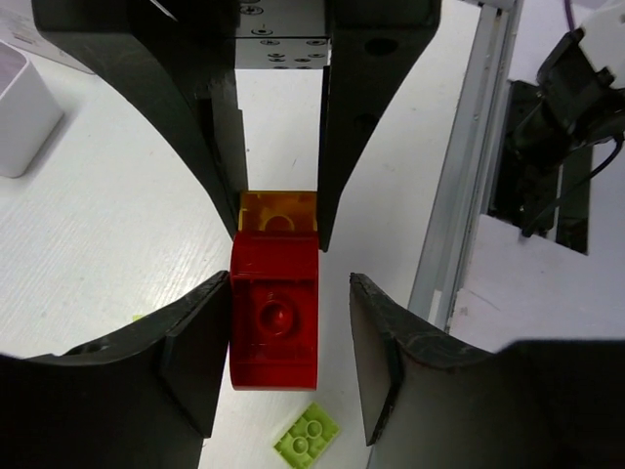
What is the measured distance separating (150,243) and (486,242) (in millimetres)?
339

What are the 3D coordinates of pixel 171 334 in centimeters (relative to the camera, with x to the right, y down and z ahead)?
(-3.0, 2.1, 8.4)

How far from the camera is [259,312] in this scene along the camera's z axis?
0.14 meters

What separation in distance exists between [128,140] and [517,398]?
1.431ft

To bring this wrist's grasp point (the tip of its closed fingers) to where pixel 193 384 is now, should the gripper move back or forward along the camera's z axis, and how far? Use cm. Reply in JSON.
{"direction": "back", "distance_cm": 5.4}

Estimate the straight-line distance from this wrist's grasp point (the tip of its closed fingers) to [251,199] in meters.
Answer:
0.04

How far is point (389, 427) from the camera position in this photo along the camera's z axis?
0.08 metres

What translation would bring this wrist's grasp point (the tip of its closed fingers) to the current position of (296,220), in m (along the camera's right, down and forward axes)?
(0.002, -0.024, 0.009)

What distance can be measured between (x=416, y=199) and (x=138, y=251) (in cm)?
28.9

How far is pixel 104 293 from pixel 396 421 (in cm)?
33.6

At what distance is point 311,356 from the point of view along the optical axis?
140mm

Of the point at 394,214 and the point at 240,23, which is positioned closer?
the point at 240,23

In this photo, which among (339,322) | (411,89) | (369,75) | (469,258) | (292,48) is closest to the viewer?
(369,75)

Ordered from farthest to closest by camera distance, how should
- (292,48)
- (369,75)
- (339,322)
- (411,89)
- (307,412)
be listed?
(411,89), (339,322), (307,412), (292,48), (369,75)

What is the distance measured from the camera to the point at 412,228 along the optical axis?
40.2 centimetres

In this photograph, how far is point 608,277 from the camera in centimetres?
40.3

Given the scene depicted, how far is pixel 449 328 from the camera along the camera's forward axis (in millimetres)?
364

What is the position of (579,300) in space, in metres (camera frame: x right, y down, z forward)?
(0.282, 0.064, 0.389)

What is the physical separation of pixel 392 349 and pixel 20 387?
0.06m

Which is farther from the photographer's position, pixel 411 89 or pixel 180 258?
pixel 411 89

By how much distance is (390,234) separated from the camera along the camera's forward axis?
0.40 meters

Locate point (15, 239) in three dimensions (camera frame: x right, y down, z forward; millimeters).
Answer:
(-268, 2, 351)

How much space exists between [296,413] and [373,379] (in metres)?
0.26

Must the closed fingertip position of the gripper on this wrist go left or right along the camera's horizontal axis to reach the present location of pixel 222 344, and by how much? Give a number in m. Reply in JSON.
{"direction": "left", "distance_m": 0.022}

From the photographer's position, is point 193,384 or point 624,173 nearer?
point 193,384

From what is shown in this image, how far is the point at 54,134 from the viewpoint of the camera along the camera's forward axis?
39.5cm

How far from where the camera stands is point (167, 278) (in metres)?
0.35
